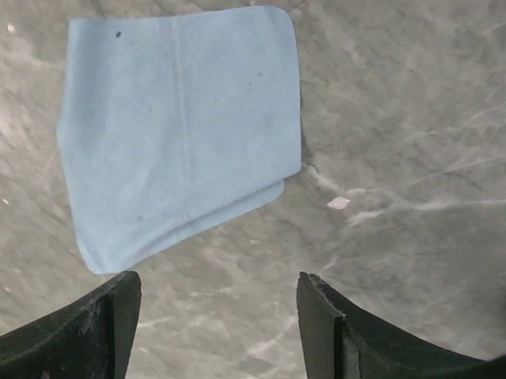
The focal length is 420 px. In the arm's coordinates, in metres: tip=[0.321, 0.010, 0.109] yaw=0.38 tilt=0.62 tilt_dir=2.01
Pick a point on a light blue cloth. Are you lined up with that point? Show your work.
Light blue cloth: pixel (179, 125)
Spot straight below the gripper: (232, 219)
Error right in the image ≈ -0.029 m
Error up in the image ≈ 0.054 m
Image right, in the arm's axes = (cos(yaw), sin(yaw)) = (cos(0.38), sin(0.38)) = (0.929, 0.371)
Image up, in the arm's axes = (-sin(yaw), cos(yaw)) = (-0.371, 0.929)
Move = error right · image right + error up · image up = -0.029 · (0.929, 0.371) + 0.054 · (-0.371, 0.929) = (-0.047, 0.039) m
New position = tip + move = (0.321, 0.010) + (-0.047, 0.039) = (0.274, 0.049) m
Length of the move = √((-0.047)² + 0.039²) = 0.061 m
Lined up (within 0.02 m)? 0.061 ≥ 0.02, so no
